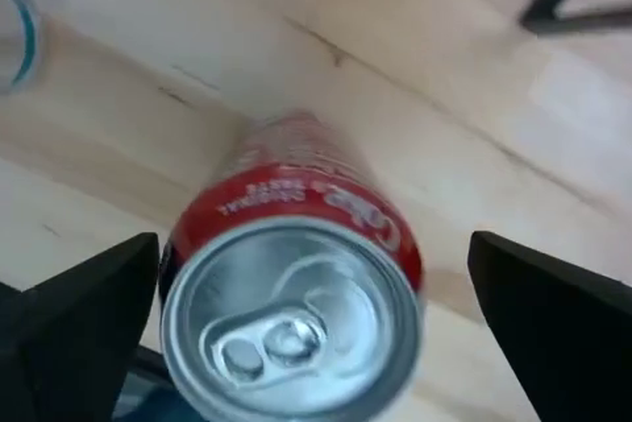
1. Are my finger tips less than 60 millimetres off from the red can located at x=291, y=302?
Yes.
